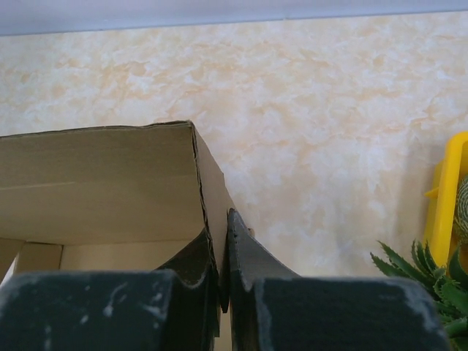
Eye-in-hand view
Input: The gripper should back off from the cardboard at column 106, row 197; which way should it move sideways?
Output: Right
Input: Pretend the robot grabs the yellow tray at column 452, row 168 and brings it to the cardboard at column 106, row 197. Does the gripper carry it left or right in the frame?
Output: Left
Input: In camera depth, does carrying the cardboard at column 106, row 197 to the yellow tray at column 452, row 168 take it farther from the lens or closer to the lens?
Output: Farther
